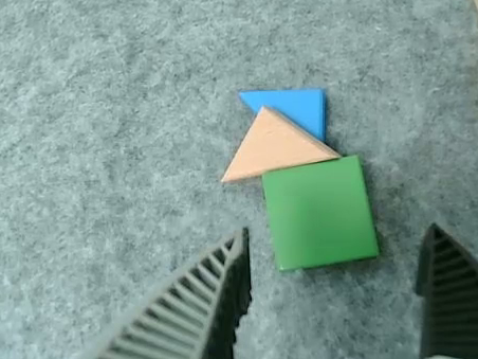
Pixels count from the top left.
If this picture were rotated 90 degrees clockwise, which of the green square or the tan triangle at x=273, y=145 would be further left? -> the green square
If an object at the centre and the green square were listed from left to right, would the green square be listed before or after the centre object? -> after
